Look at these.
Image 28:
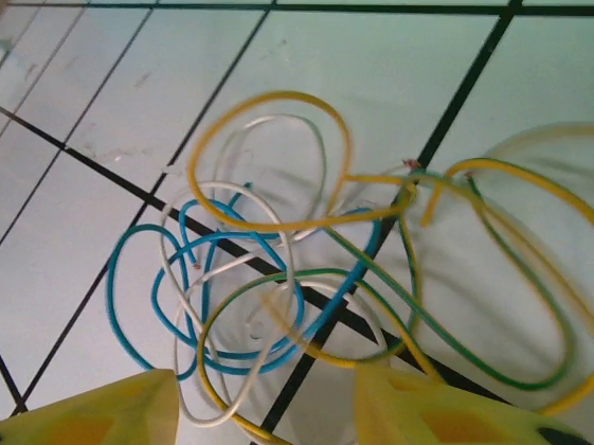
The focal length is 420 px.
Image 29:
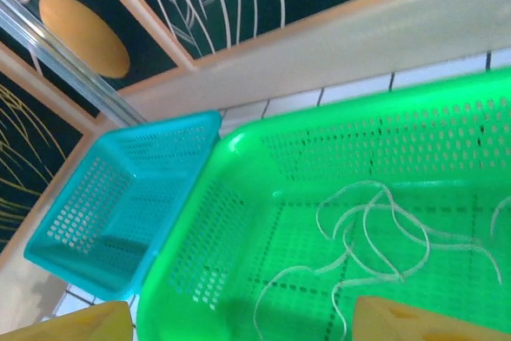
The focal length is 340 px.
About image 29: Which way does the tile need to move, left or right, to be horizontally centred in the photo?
left
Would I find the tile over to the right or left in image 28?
left
